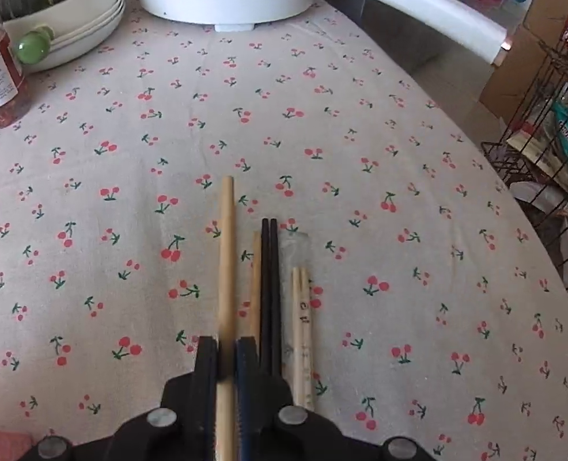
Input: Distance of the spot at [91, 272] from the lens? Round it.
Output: approximately 7 inches
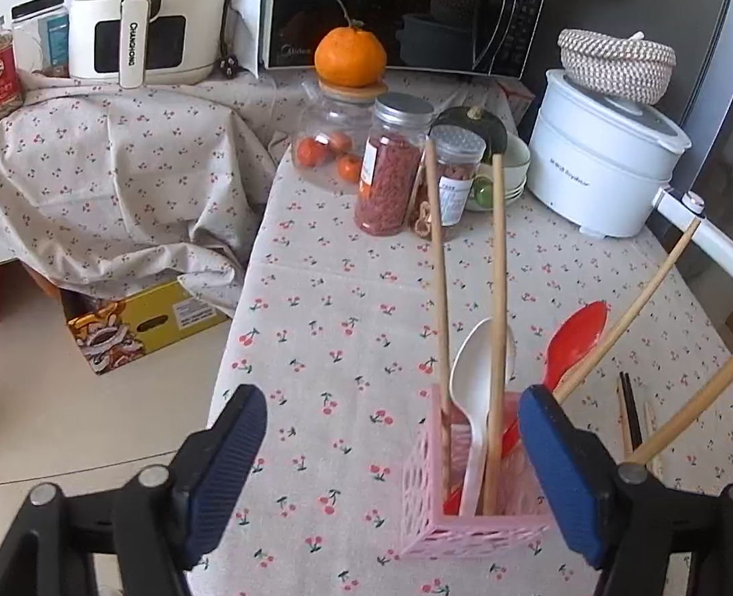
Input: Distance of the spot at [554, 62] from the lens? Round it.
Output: approximately 28 inches
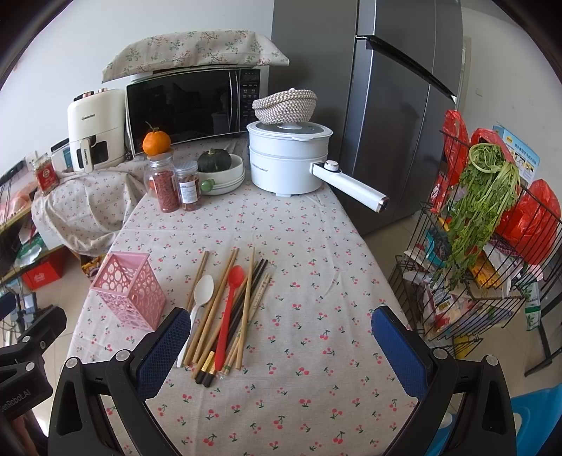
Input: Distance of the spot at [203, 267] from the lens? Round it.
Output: approximately 15 inches
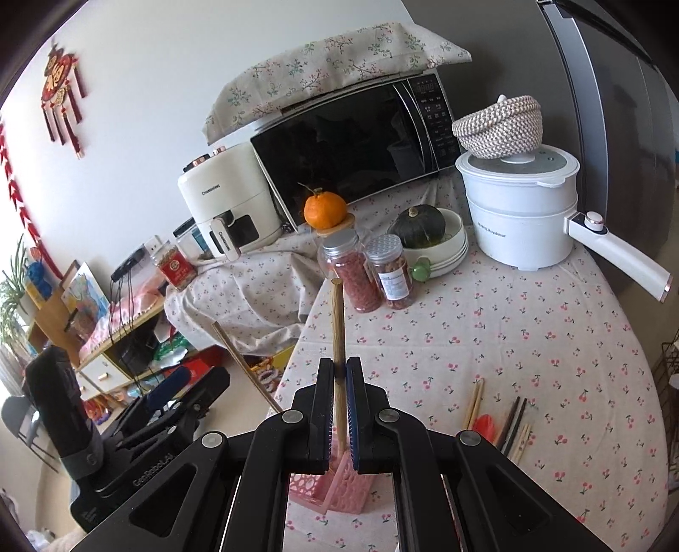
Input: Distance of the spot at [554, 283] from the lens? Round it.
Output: approximately 13 inches
